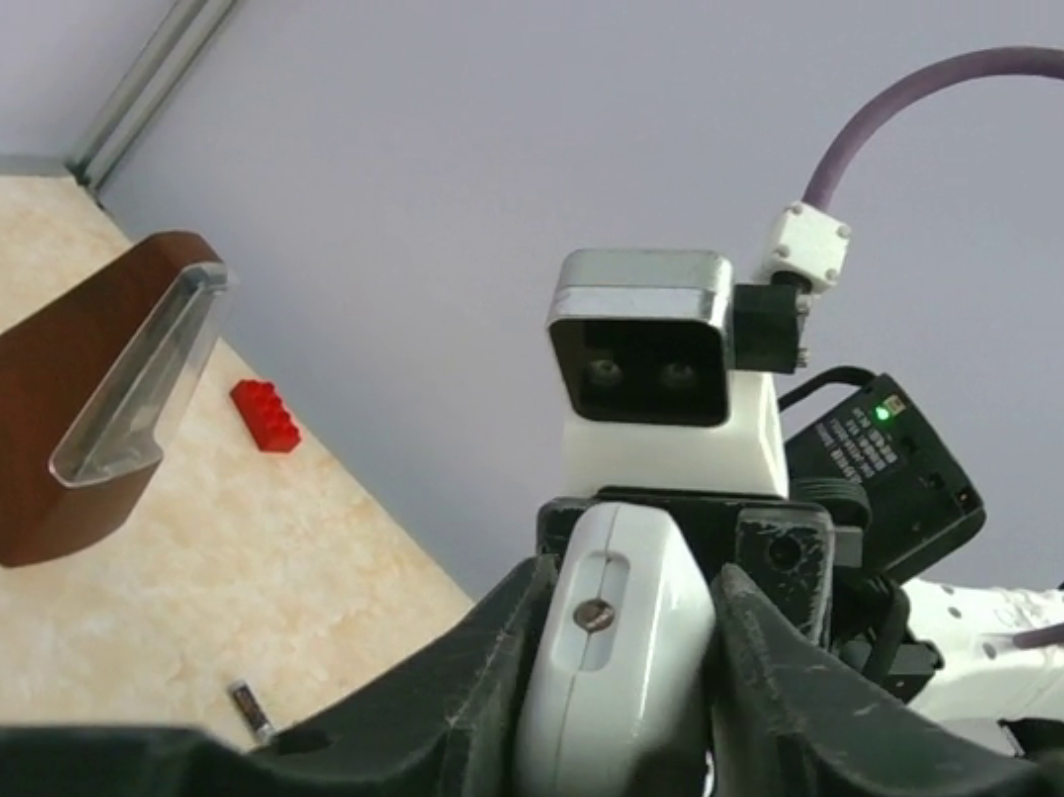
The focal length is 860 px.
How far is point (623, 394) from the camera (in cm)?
20.9
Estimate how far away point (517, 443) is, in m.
0.821
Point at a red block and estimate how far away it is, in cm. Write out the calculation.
Pixel: (264, 414)
Opposite edges: (246, 381), (286, 451)
Span in the image = √((286 - 246)² + (451 - 381)²) = 81 px
Actual span ≈ 7.0 cm
Distance from the camera = focal length · actual span / span in the image = 860 · 7.0 / 81 = 74.3 cm
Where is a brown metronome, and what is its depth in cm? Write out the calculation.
Pixel: (32, 436)
Opposite edges: (31, 317), (151, 477)
Span in the image = √((151 - 31)² + (477 - 317)²) = 200 px
Actual span ≈ 11.3 cm
Distance from the camera = focal length · actual span / span in the image = 860 · 11.3 / 200 = 48.6 cm
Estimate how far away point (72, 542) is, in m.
0.501
